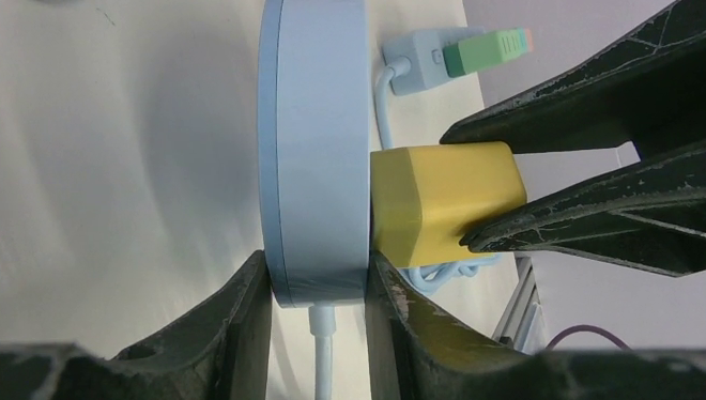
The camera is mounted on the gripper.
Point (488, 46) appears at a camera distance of 37 centimeters.
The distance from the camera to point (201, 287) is 18 centimeters.
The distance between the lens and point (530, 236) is 14 centimeters.
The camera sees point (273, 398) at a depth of 20 centimeters.
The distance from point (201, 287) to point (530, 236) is 12 centimeters.
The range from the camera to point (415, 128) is 38 centimeters.
